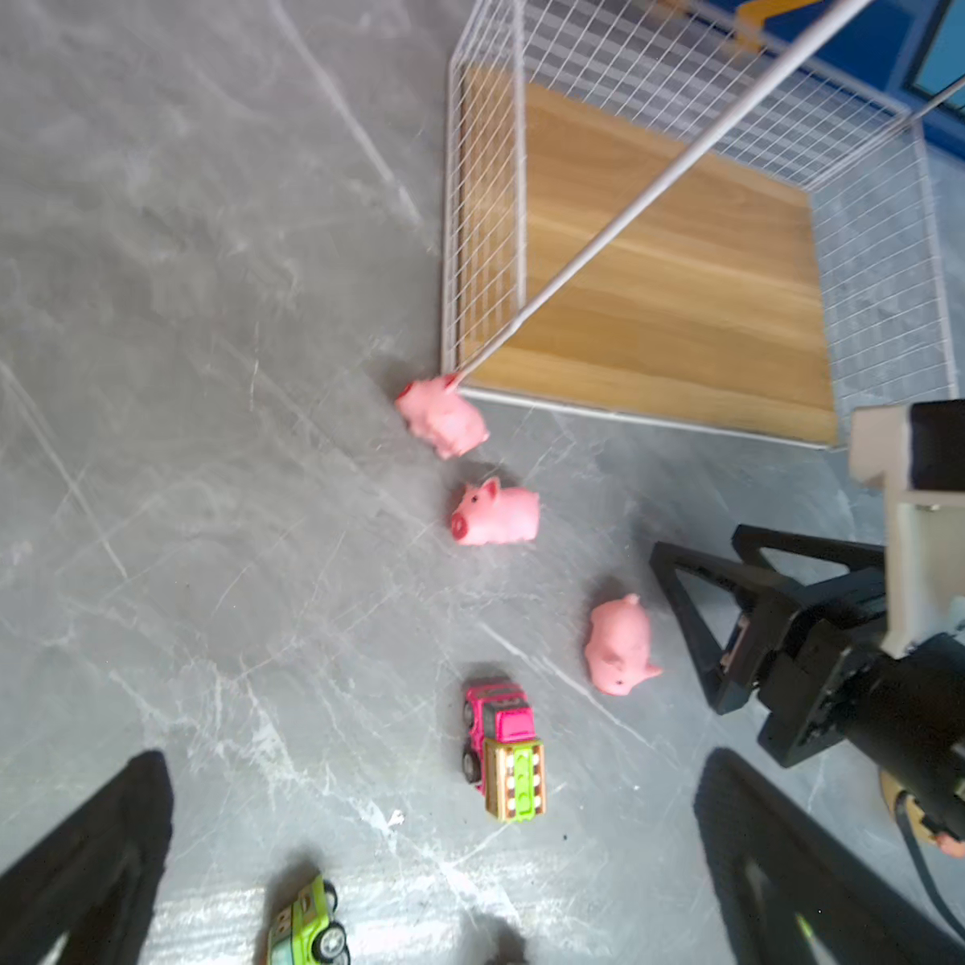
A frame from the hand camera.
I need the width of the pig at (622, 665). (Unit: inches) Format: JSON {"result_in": 1.3}
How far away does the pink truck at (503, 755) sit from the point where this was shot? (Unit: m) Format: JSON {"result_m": 0.241}
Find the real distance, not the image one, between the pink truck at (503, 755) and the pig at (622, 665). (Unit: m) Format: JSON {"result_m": 0.080}
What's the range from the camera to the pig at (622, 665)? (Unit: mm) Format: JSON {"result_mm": 279}
